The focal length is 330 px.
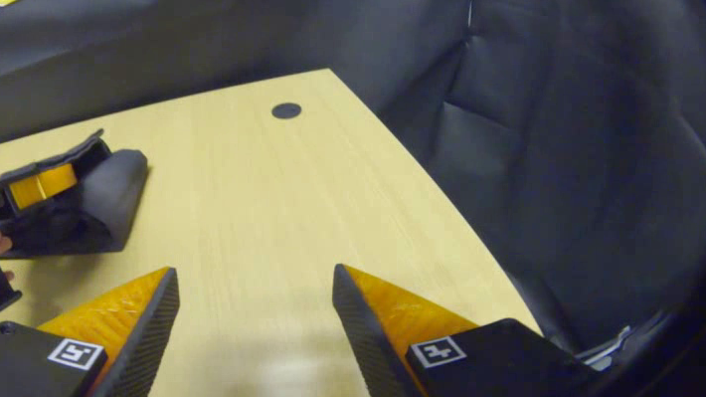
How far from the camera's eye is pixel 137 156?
1.297 ft

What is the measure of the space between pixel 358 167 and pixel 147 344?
36.7 centimetres

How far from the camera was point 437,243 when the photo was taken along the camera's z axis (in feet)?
1.123

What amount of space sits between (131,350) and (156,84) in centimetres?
63.0

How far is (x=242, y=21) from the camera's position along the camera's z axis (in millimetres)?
485

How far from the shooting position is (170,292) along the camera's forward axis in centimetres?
12.6

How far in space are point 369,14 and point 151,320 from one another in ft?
2.234

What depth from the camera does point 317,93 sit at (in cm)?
57.4

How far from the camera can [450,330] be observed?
0.104 meters

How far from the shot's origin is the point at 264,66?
1.901 feet

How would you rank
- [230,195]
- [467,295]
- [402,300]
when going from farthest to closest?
1. [230,195]
2. [467,295]
3. [402,300]

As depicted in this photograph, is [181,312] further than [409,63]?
No

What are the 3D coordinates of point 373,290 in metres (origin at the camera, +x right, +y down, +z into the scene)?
(0.011, 0.045, 0.136)

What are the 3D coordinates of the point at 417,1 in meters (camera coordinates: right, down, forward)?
(0.177, -0.464, 0.569)

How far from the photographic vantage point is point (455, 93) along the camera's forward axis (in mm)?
797

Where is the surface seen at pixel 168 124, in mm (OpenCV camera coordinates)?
(-334, -148, 497)

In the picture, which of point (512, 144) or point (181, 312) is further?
point (512, 144)

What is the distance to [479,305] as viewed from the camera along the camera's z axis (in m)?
0.287

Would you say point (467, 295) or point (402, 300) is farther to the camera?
point (467, 295)

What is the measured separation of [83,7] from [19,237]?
19.02 inches

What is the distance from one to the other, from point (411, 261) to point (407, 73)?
1.814 ft

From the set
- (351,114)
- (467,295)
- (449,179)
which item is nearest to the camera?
(467,295)

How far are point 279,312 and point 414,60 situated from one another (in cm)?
65.9
